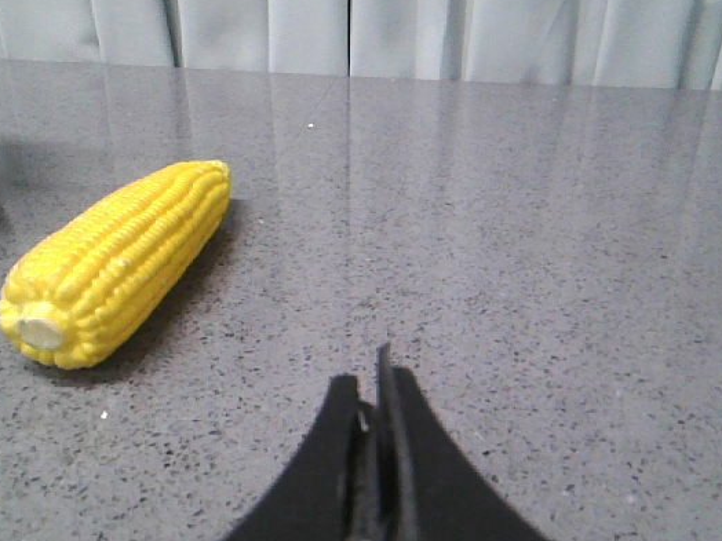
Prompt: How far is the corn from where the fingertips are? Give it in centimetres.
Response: About 16.7cm.

